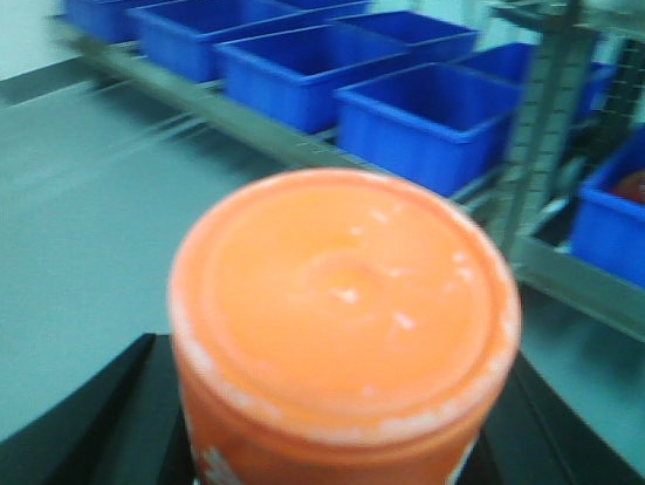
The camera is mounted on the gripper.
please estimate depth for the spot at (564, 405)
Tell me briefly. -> The spot at (564, 405) appears at a camera distance of 0.095m.
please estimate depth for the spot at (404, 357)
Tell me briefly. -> The spot at (404, 357) appears at a camera distance of 0.081m.
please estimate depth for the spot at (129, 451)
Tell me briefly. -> The spot at (129, 451) appears at a camera distance of 0.099m.
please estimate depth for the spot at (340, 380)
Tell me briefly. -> The spot at (340, 380) appears at a camera distance of 0.078m.
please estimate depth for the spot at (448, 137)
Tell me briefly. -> The spot at (448, 137) appears at a camera distance of 1.290m.
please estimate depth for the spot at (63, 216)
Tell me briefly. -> The spot at (63, 216) appears at a camera distance of 1.770m.
